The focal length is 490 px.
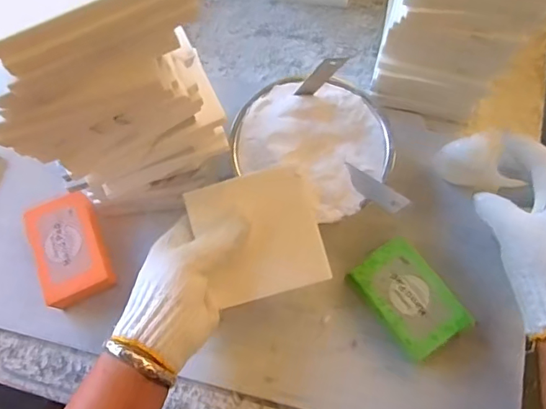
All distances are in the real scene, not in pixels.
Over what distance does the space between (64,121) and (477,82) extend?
1.167 feet

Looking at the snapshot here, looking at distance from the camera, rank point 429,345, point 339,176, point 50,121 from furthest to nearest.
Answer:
1. point 339,176
2. point 429,345
3. point 50,121

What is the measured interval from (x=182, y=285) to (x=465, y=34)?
29.6 cm

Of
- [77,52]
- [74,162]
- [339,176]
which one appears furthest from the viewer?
[339,176]

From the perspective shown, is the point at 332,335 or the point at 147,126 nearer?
the point at 147,126

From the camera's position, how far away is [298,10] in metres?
0.571

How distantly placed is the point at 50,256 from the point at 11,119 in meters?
0.216

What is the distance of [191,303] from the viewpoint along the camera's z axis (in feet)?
1.227

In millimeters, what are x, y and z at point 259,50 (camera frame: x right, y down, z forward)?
(-16, -176, 556)

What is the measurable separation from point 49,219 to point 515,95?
19.35 inches

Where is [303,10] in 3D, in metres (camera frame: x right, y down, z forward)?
(0.035, -0.227, 0.571)

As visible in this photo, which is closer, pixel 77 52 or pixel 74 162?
pixel 77 52

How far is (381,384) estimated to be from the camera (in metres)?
0.432

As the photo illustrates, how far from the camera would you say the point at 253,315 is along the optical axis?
44.2cm

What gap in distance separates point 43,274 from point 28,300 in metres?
0.056

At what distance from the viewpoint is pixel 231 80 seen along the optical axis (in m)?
0.546

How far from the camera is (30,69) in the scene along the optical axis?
0.758 feet

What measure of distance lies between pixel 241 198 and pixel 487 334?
0.247 meters

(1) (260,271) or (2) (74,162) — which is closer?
(2) (74,162)

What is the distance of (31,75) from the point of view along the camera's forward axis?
233 millimetres

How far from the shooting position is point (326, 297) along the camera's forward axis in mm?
450

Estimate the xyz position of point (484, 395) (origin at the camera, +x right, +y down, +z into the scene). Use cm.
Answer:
(17.9, 16.2, 42.3)

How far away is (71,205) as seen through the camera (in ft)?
1.521
